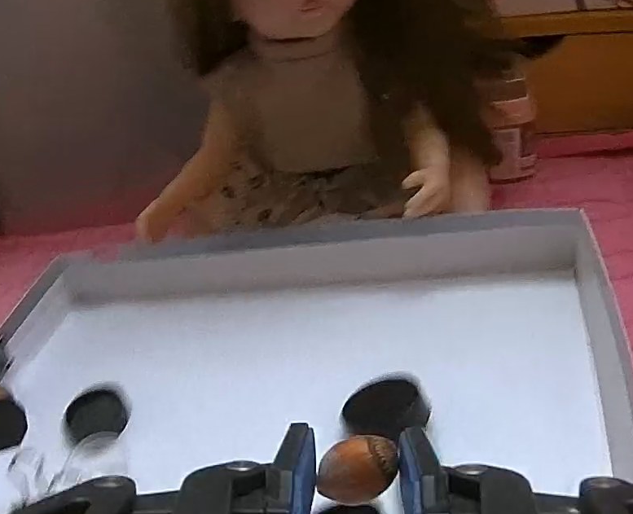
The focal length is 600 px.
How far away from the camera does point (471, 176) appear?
319 mm

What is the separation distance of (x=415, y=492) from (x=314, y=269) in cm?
21.0

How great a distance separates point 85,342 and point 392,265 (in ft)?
0.574

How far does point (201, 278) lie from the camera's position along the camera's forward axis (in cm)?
33.0

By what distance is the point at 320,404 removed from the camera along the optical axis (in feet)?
0.822

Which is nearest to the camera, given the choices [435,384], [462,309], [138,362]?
[435,384]

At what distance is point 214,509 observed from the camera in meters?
0.081

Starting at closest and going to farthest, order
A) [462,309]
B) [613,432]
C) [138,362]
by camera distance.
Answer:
[613,432]
[462,309]
[138,362]

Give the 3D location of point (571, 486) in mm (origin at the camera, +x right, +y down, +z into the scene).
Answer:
(89, 80, 188)

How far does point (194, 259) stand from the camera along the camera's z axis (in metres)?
0.325

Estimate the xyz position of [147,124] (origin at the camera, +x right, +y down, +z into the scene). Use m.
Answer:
(-0.126, -0.100, 0.436)

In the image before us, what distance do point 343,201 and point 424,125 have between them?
6.6 centimetres

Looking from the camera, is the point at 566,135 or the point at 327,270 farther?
the point at 566,135

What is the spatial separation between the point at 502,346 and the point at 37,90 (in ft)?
1.301

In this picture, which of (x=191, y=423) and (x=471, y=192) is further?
(x=471, y=192)

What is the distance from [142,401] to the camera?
0.276 meters

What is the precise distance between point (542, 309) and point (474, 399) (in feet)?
0.196

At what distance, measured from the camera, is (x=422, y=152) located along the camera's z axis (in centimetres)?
31.0

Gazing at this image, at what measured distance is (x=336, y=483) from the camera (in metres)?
0.137

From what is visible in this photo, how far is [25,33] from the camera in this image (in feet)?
1.374

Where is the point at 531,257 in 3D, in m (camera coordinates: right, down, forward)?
(0.103, 0.000, 0.280)

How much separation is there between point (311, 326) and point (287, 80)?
0.445 feet

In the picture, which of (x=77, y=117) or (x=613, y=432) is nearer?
(x=613, y=432)
